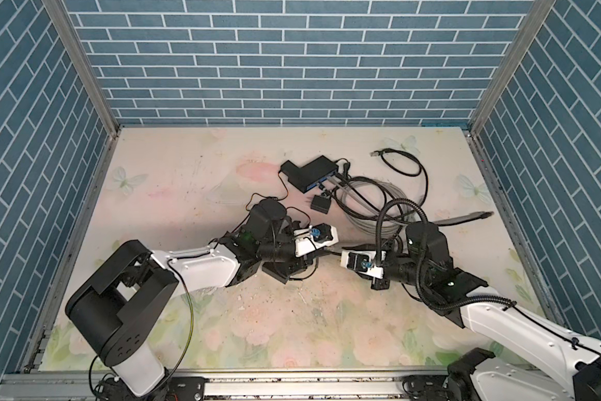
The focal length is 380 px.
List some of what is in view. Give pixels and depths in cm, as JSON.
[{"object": "small black power adapter", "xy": [320, 203], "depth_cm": 103.7}]
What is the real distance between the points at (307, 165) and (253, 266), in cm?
47.0
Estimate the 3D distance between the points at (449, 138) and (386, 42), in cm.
41.2
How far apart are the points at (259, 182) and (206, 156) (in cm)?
19.2
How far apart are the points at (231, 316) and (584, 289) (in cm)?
78.1
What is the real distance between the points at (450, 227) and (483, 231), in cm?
10.0
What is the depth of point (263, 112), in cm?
124.7
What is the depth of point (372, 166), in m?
1.146
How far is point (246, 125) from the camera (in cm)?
129.4
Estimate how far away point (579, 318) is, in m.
0.854
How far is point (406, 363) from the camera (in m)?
0.798
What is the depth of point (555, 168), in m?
0.923
